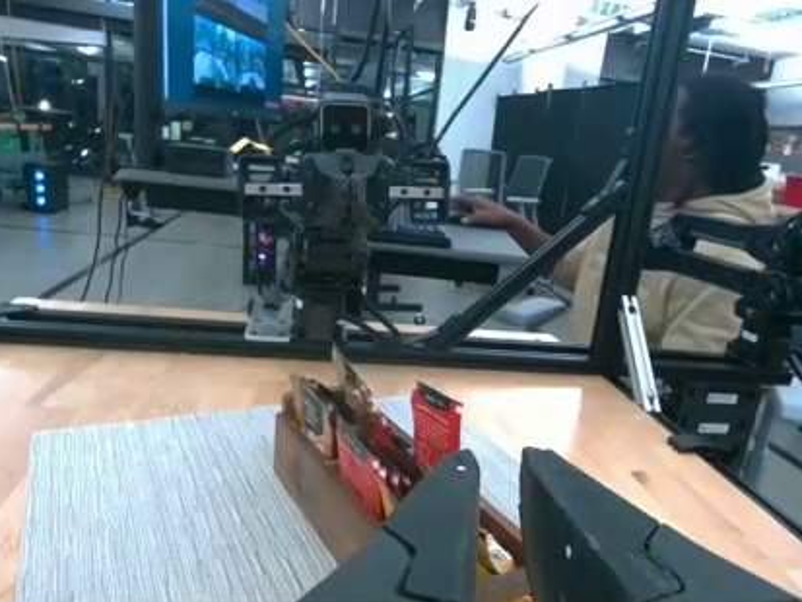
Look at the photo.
Is the red sachet at pixel 435,410 within a radius of 10 centimetres around the gripper fingertips? Answer yes or no.
Answer:
no
